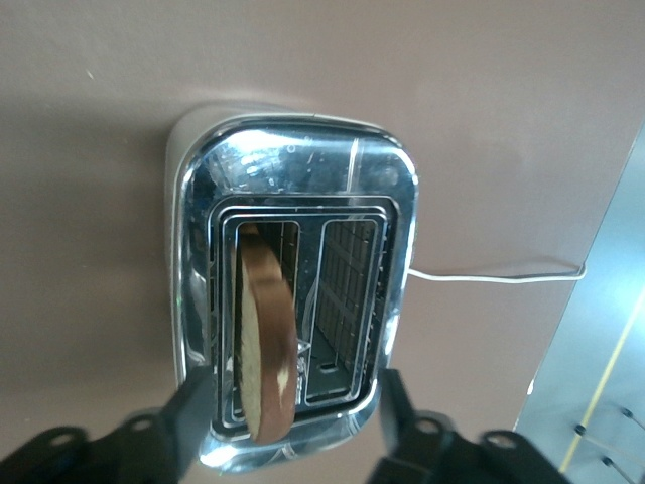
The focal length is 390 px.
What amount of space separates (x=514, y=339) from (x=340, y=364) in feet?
1.53

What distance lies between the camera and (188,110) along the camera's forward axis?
35.3cm

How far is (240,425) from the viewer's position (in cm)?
26.7

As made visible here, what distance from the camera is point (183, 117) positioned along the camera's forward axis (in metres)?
0.35

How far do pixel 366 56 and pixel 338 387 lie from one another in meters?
0.32

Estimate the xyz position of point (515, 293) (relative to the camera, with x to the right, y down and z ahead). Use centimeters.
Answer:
(30.4, 8.0, 62.0)

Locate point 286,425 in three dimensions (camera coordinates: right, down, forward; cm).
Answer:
(-1.8, 8.6, 18.5)

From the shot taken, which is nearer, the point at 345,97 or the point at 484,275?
the point at 345,97

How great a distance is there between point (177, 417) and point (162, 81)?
1.008 feet

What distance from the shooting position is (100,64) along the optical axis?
31.6 centimetres

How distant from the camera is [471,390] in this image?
26.13 inches

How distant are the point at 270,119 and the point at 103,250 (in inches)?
9.64

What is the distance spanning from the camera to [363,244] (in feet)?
0.88

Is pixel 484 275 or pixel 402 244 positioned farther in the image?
pixel 484 275

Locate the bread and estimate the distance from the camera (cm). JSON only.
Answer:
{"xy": [266, 343], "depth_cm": 17.5}

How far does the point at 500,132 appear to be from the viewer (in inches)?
19.55

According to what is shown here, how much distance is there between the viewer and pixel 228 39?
1.132 ft

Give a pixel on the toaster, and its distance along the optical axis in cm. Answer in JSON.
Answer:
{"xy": [292, 176], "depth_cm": 21.9}
